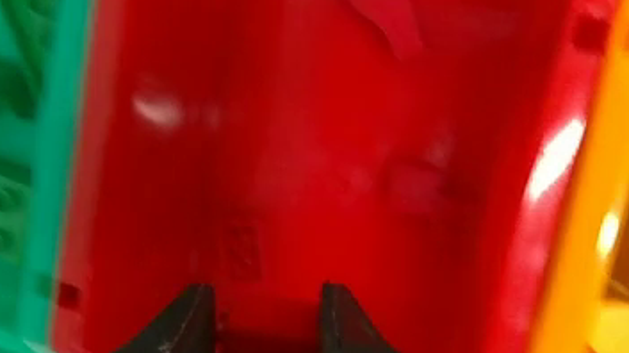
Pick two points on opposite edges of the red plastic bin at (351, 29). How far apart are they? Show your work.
Physical span: about 11.7 cm
Opposite edges: (85, 107), (567, 175)
Span in the image = sqrt((567 - 85)^2 + (175 - 107)^2) = 487 px
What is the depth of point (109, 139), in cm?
17.8
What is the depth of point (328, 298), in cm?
13.3
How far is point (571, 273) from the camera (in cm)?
15.4
